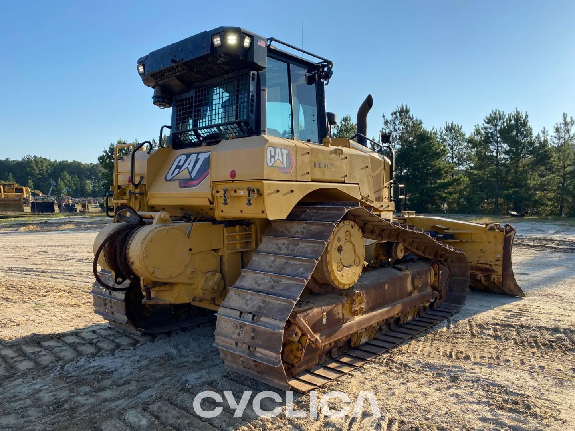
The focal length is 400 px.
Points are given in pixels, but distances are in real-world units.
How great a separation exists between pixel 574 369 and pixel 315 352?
111 inches

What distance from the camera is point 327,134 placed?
539 centimetres

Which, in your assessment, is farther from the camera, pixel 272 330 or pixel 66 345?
pixel 66 345

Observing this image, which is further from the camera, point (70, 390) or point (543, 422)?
point (70, 390)

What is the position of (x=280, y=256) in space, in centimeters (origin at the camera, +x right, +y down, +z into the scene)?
(-6, 41, 392)

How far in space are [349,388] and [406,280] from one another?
214cm

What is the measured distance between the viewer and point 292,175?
13.4ft

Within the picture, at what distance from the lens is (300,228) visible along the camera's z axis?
4.16 metres

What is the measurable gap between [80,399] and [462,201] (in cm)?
3257

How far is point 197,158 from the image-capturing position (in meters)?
4.59

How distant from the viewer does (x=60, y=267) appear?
10703 mm

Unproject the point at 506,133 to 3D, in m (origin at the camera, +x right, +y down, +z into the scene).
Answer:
(16.11, -6.04, 29.36)

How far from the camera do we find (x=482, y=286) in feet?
25.9

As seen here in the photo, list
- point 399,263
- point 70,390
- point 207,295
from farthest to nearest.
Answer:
point 399,263 → point 207,295 → point 70,390

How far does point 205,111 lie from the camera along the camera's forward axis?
502 centimetres

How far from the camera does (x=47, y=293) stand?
789cm

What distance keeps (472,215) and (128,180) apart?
2902cm

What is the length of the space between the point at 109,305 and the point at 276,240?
2644mm

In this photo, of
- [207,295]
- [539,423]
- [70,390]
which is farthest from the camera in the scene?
[207,295]

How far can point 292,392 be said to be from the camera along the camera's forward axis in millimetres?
3727

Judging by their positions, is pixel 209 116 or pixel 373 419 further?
pixel 209 116

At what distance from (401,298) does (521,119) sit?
29.6 meters

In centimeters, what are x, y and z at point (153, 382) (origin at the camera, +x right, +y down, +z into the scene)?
(-134, 167, 399)
